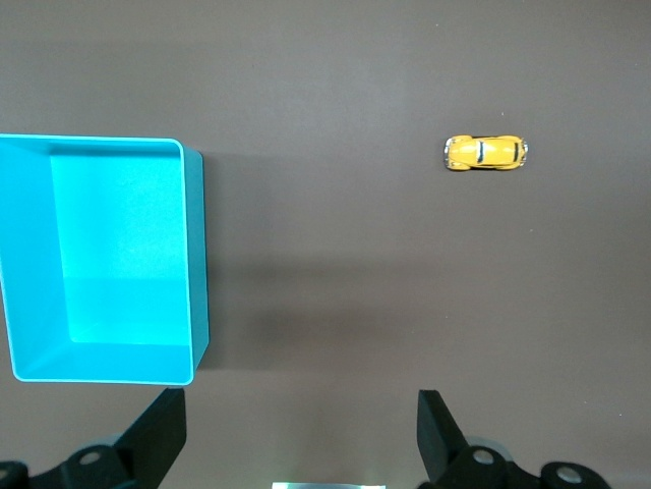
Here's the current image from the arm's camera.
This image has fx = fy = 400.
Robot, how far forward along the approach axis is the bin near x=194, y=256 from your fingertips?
36.2 centimeters
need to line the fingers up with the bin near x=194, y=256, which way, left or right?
Left
